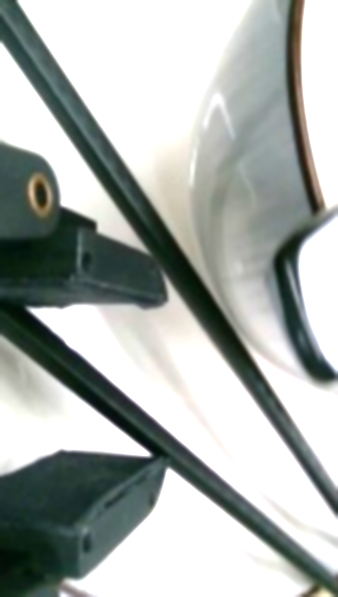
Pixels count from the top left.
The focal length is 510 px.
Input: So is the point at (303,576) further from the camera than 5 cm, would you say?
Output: yes
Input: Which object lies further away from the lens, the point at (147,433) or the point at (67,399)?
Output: The point at (67,399), I'd say.
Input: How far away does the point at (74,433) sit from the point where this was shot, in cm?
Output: 12.4 cm.
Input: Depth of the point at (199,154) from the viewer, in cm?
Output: Somewhere near 11.0 cm.
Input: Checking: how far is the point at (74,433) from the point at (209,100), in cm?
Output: roughly 8.2 cm
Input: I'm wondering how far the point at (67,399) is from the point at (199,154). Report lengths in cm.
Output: I get 6.6 cm.
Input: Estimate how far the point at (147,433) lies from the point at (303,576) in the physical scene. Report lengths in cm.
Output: They're about 7.0 cm apart.
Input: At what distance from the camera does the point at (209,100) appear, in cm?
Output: That's 10.7 cm.
